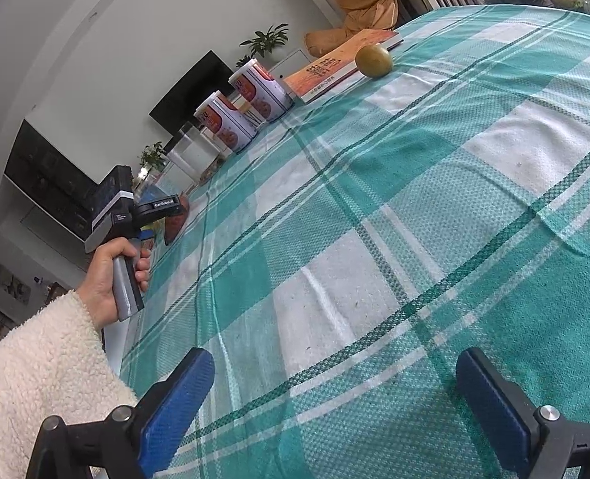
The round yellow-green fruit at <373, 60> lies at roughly 32.4cm from the camera.
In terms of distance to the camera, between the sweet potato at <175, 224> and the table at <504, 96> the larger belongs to the sweet potato.
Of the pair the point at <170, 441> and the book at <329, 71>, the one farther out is the book at <329, 71>.
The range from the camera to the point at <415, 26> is 43.1cm.
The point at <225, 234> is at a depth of 34.3cm.
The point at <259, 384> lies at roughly 17.0cm from the camera.
